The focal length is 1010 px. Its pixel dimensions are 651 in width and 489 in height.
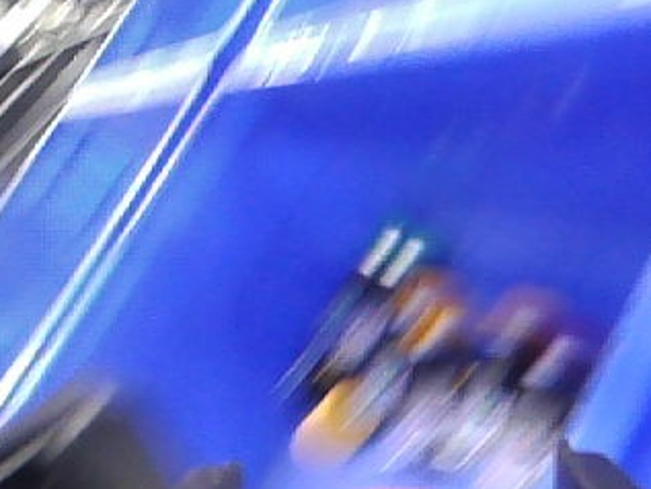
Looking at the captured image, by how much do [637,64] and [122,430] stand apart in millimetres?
194

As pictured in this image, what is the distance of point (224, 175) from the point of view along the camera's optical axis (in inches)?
24.83

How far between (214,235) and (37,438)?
0.40 m

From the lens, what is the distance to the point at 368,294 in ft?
2.06

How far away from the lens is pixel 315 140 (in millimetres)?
545

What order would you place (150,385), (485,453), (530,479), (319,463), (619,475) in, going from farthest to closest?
(150,385) → (319,463) → (485,453) → (530,479) → (619,475)

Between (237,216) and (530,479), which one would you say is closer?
(530,479)

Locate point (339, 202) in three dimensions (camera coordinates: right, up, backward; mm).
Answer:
(9, 26, -629)

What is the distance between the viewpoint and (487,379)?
479mm

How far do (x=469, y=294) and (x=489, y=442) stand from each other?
0.12m

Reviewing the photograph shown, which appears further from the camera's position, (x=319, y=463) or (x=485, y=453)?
(x=319, y=463)

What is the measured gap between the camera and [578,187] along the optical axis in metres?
0.42

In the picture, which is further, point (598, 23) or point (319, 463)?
point (319, 463)

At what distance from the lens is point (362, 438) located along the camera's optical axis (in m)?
0.54

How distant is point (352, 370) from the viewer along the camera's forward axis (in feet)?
1.93

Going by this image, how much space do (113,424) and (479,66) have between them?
203 millimetres

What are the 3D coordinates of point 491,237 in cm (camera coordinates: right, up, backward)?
(8.8, 0.4, -53.0)

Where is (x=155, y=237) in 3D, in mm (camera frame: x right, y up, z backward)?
(-102, 4, -616)

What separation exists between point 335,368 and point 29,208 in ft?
1.66

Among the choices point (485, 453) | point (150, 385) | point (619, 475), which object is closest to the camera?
point (619, 475)

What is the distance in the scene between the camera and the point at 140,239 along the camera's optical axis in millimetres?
612

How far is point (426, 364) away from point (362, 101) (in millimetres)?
148

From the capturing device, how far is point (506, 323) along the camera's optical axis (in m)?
0.51
